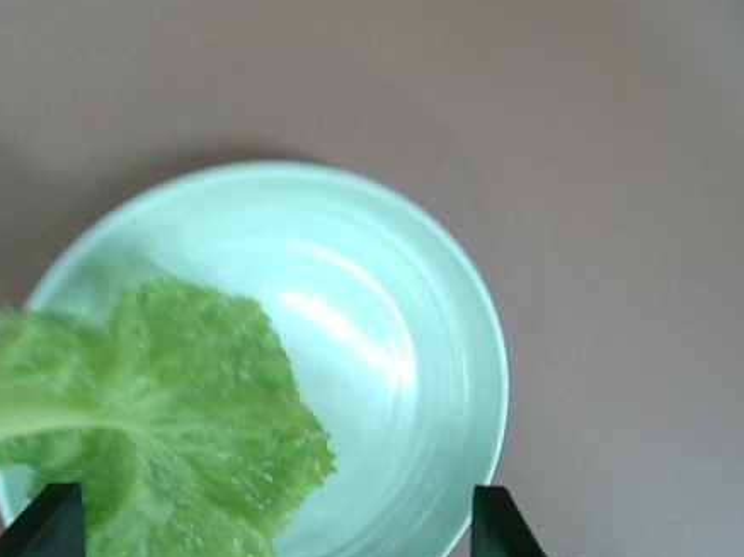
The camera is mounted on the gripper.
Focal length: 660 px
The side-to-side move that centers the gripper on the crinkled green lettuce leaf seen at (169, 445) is 0.04 meters left.
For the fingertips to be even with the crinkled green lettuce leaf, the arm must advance 0.08 meters.
